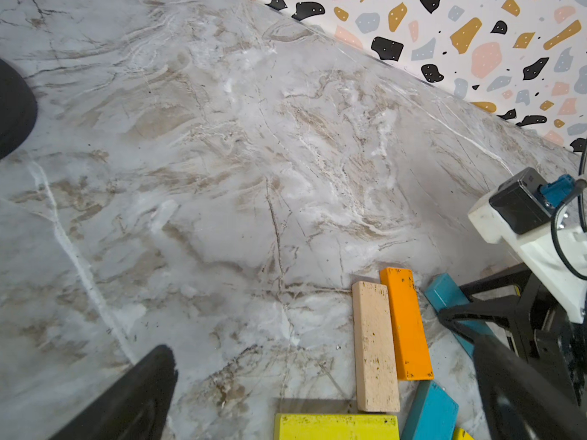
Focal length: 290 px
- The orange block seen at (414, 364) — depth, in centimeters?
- 23.6 centimeters.
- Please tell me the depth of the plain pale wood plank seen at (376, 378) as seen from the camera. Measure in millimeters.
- 219 millimeters.
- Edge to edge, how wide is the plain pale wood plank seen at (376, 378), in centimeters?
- 3.2 centimeters.
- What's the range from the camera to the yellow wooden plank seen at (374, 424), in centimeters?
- 20.3 centimeters.
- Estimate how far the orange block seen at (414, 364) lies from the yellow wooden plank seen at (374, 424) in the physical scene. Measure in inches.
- 2.2 inches.
